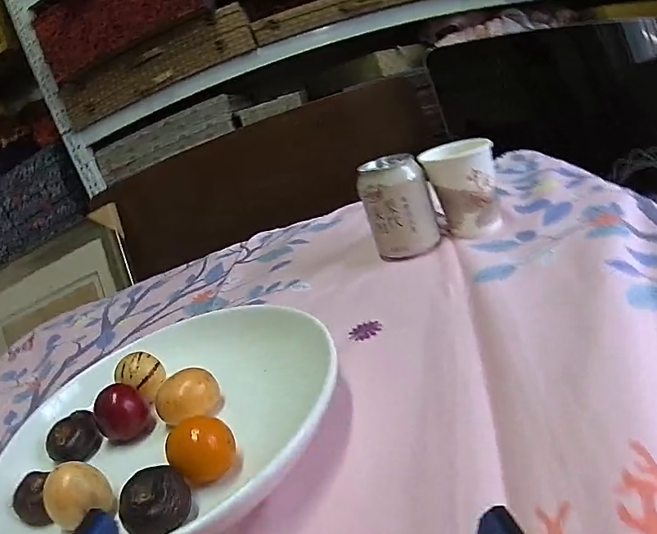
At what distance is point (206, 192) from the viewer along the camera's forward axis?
124.3 centimetres

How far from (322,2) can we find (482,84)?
1.379ft

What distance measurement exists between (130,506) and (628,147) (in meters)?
1.247

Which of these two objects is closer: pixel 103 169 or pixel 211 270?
pixel 211 270

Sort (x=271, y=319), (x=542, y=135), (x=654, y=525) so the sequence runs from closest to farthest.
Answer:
(x=654, y=525)
(x=271, y=319)
(x=542, y=135)

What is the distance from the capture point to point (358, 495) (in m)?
0.220

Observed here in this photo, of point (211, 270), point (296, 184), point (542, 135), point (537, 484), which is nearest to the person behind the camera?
point (537, 484)

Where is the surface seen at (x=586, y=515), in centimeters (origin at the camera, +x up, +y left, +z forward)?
(-9.0, -10.2, 15.9)

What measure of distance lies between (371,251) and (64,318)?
0.499 meters

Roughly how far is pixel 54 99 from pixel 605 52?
4.548ft

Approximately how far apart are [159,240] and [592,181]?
3.486 ft

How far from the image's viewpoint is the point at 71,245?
125.9cm

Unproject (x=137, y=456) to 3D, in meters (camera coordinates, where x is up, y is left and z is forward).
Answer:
(-0.120, 0.125, 0.296)

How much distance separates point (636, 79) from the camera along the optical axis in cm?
100.5

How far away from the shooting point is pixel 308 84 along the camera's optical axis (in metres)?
1.307

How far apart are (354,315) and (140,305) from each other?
334mm

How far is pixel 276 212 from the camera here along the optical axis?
124.4cm

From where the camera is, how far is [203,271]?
0.628 metres

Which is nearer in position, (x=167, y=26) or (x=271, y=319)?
(x=271, y=319)

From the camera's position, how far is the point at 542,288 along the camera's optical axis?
32.7cm

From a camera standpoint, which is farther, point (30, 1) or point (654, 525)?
point (30, 1)

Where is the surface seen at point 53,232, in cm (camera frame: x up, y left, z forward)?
(14.2, 83.0, 138.5)

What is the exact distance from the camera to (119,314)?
606 mm
